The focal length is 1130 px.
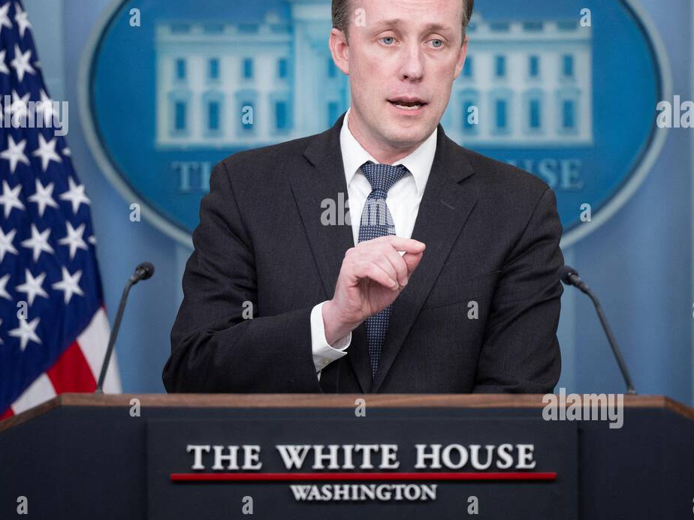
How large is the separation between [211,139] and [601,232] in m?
1.75

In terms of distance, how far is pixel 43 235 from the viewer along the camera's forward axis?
441 centimetres

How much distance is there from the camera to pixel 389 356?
7.66ft

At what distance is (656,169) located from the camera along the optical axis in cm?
489

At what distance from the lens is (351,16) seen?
262cm

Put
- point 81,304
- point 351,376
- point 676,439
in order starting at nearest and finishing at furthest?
point 676,439 < point 351,376 < point 81,304

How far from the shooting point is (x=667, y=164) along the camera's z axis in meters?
4.88

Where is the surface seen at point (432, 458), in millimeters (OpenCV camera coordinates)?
(141, 325, 1849)

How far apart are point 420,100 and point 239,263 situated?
54 centimetres

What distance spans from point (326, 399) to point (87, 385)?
8.59ft

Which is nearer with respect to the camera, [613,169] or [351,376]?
[351,376]

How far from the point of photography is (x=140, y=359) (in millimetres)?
4884

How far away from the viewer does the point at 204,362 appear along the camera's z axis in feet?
7.35

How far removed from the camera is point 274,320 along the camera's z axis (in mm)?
2181

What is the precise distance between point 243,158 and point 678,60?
9.28 feet

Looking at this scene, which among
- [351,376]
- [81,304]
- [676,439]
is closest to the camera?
[676,439]

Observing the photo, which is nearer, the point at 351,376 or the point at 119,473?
the point at 119,473

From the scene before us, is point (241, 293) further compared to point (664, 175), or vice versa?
point (664, 175)

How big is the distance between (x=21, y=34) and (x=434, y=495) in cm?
330

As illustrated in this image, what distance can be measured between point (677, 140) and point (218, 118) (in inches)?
78.3

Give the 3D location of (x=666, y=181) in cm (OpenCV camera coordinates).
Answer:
(139, -34, 489)

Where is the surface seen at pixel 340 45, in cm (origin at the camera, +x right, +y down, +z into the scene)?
(-2, -52, 271)

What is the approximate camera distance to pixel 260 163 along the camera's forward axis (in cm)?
265
